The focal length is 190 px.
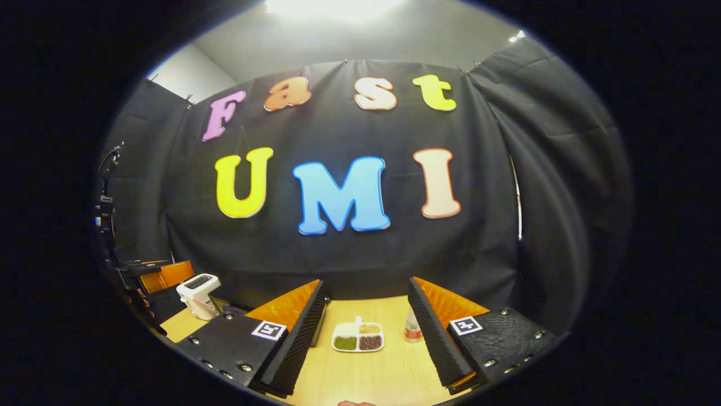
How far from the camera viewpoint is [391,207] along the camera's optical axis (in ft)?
2.381

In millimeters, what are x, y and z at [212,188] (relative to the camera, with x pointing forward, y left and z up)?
(677, 756, 108)

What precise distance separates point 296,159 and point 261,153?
0.195 m

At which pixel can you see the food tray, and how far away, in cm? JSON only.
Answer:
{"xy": [359, 337], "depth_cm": 42.9}

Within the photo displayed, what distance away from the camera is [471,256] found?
718 mm

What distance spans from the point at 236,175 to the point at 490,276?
1.379 metres

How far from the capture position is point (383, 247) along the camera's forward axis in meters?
0.716

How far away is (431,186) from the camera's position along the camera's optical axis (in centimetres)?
72.7

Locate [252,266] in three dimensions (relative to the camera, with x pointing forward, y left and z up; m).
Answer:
(0.694, 0.514, -0.314)

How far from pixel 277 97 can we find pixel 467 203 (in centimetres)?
118.0

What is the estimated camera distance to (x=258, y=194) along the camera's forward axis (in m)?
0.718

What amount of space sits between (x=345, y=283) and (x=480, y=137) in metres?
1.059

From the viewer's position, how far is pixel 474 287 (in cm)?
68.3

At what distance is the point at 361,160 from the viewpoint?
726mm

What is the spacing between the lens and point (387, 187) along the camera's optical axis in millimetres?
729

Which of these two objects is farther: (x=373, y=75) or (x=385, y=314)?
(x=373, y=75)
